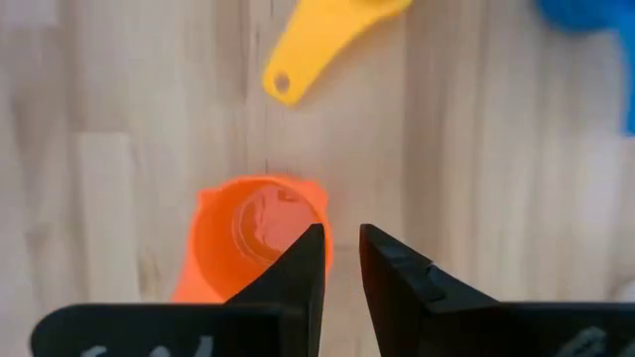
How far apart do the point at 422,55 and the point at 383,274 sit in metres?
0.18

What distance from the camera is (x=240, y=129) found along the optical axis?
0.23m

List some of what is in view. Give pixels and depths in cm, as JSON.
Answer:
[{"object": "orange cup", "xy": [254, 233], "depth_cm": 23.8}]

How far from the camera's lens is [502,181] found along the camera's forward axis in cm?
22.1

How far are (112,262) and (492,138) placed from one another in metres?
0.30

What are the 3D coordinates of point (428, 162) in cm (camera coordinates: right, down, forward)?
(8.0, -1.3, 22.4)

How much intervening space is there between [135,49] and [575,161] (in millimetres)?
319

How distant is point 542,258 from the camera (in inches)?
8.87

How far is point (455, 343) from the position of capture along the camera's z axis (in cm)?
5.1

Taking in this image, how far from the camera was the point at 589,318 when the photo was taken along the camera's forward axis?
0.114 feet

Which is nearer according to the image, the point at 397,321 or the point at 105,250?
the point at 397,321

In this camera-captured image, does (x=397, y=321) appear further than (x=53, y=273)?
No

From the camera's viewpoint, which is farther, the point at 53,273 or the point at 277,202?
the point at 53,273

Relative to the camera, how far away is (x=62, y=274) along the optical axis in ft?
0.84

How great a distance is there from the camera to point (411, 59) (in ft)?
0.71

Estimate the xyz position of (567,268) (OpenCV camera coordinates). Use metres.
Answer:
(0.179, 0.062, 0.225)

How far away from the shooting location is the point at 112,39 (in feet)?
0.76

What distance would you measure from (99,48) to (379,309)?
263 millimetres
